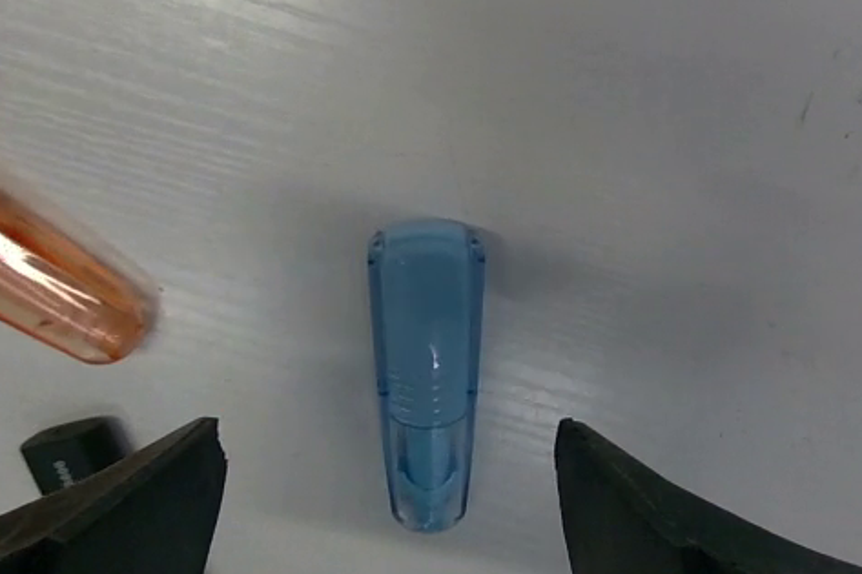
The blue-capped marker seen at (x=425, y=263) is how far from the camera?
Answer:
About 16 cm.
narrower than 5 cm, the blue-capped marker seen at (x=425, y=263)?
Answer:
yep
